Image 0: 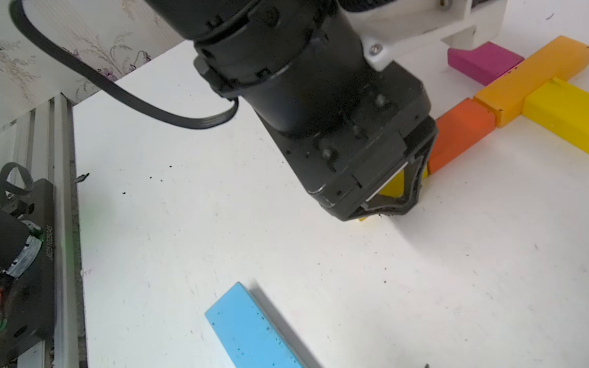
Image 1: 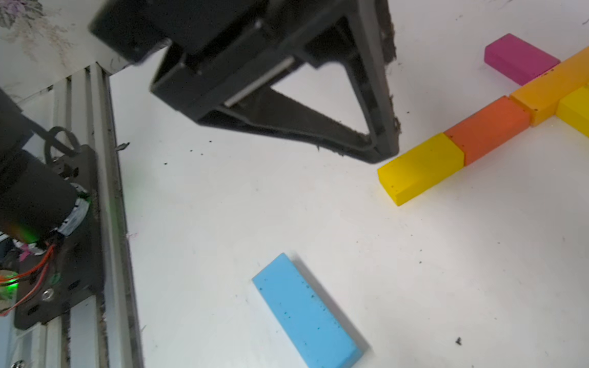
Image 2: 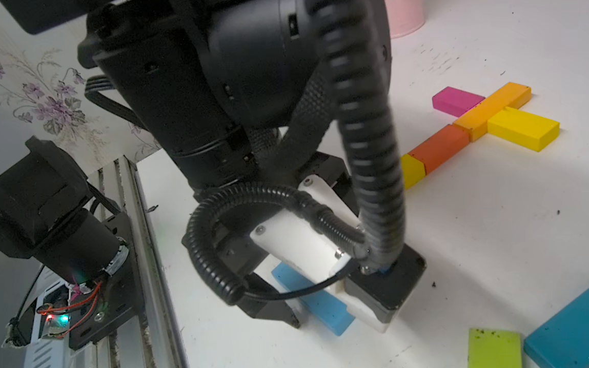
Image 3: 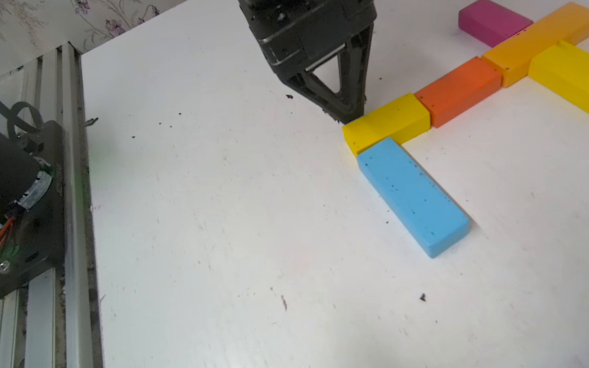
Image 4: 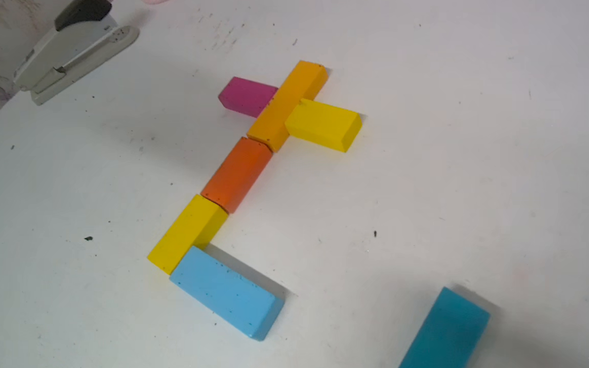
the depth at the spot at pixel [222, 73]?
41.1 cm
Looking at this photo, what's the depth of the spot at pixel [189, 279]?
26.1 cm
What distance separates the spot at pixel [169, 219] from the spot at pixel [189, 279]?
7.8 cm
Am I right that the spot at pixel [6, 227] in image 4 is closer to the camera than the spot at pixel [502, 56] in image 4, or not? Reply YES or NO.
NO
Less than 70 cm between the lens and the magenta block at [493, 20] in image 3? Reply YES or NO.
YES
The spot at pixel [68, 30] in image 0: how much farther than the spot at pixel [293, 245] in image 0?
30.8 cm
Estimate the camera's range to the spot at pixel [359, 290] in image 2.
17.1 cm
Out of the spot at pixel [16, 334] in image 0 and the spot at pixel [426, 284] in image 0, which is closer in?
The spot at pixel [426, 284] in image 0
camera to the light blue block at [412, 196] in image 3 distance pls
20.8 cm
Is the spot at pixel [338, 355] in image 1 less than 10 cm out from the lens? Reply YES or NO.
NO
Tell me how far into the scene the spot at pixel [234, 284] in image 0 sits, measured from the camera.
23.2 cm
